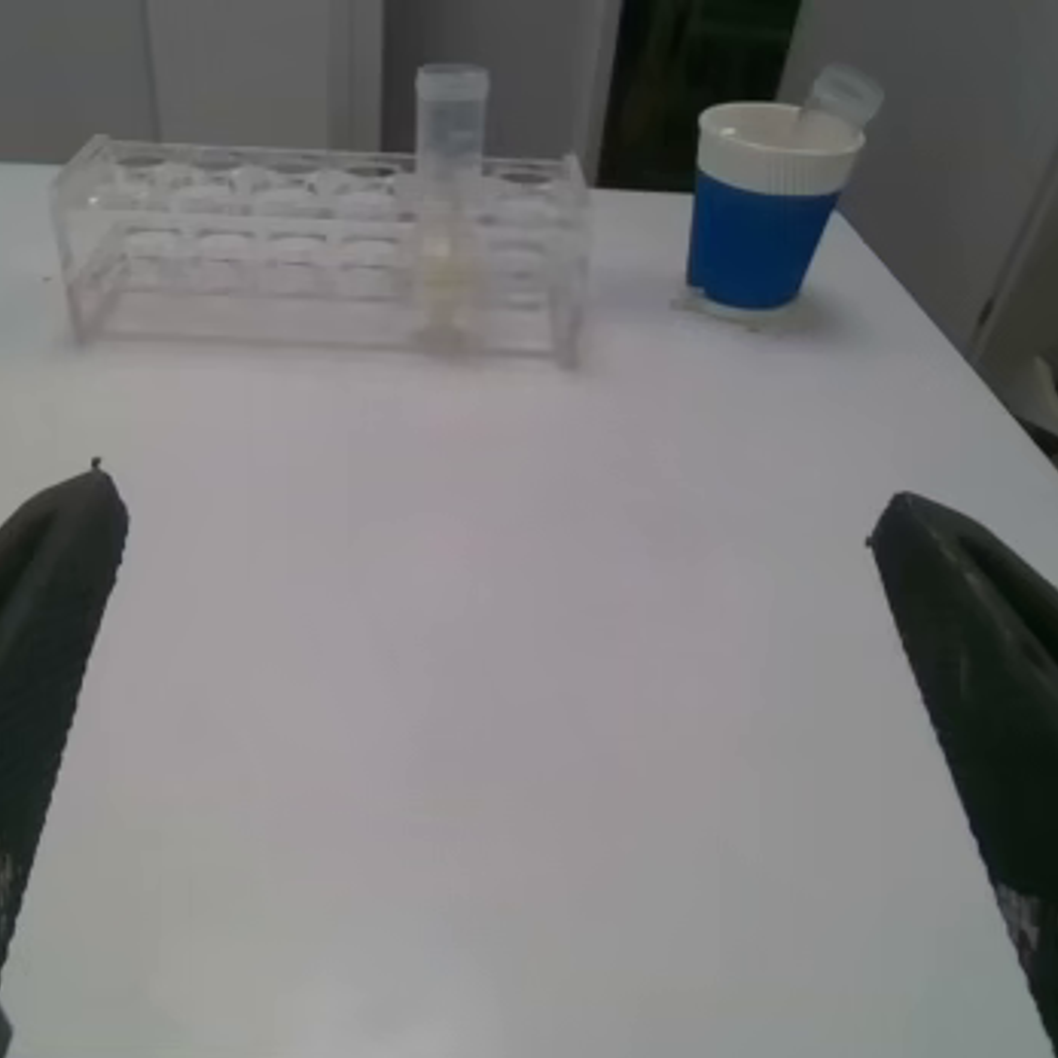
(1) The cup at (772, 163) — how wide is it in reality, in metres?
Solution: About 0.062 m
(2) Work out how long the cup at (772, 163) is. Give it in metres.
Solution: About 0.103 m
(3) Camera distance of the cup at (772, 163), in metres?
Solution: About 0.454 m
